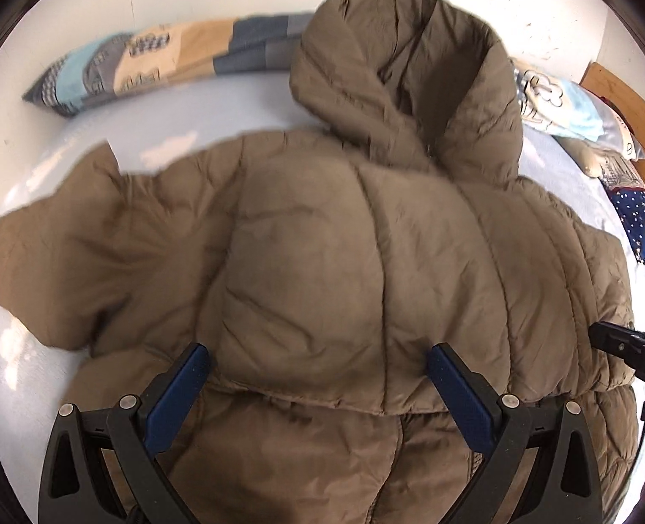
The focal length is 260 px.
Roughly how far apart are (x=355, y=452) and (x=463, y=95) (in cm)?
32.9

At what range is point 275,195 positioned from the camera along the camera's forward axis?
0.403ft

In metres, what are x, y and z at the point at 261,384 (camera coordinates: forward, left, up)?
(0.091, 0.023, -0.047)

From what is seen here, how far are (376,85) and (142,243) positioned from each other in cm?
24.6

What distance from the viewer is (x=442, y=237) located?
0.131 m

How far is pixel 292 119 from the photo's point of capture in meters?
0.300

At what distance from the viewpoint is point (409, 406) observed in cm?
9.5

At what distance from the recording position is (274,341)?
0.092 metres

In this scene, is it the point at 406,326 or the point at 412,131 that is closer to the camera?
the point at 406,326

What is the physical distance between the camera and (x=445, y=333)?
0.105 meters

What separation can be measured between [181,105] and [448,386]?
1.617 ft

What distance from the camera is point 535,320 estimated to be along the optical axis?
0.108 m

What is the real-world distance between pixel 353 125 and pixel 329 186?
0.378 feet

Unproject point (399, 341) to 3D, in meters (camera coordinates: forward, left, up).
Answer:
(0.102, -0.032, -0.033)

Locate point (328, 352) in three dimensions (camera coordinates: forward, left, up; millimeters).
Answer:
(95, -2, -34)

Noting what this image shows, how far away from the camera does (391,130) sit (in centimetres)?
20.9

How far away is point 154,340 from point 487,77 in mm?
368

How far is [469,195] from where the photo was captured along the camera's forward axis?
0.162 metres

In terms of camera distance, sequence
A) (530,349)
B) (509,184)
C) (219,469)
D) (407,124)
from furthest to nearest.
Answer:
(407,124) > (509,184) > (530,349) > (219,469)

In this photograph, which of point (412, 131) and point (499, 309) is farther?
point (412, 131)

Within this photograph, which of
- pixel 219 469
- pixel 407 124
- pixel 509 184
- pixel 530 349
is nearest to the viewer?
pixel 219 469

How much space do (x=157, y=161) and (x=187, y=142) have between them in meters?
0.044

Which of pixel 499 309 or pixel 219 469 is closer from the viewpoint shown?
pixel 219 469
